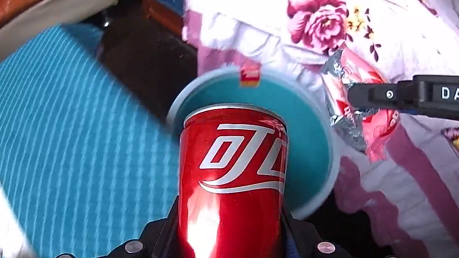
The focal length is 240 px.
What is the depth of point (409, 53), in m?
0.278
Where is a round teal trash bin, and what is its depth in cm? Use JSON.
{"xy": [309, 132], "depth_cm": 37.3}
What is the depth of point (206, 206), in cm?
9.4
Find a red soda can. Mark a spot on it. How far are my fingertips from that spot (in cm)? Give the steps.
Where the fingertips would meet: pixel (227, 206), depth ~ 13.1 cm
Red soda can: pixel (231, 202), depth ~ 9.3 cm
Ahead = object depth - fingertip depth = 9.3 - 13.1 = -3.8 cm
Right of the fingertips ~ 0.2 cm
Down from the fingertips ~ -1.1 cm
Total distance = sqrt(ahead**2 + right**2 + down**2) = sqrt((-3.8)**2 + 0.2**2 + (-1.1)**2) = 4.0 cm
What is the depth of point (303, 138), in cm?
39.1
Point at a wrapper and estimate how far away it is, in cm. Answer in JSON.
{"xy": [339, 83], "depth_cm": 16.9}
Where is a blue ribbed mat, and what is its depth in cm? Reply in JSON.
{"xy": [60, 132], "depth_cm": 21.4}
